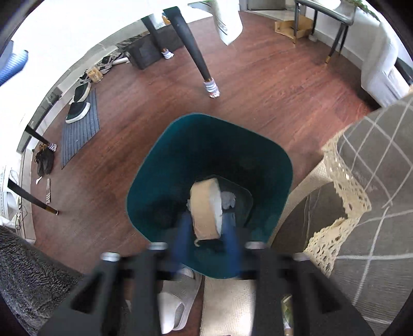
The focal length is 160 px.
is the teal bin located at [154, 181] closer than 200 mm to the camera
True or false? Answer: false
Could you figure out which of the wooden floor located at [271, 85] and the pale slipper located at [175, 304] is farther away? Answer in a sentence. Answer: The more distant is the wooden floor.
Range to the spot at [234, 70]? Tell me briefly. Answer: 676 mm or so.
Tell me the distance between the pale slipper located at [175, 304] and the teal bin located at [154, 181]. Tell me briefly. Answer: Looks like 344 mm.
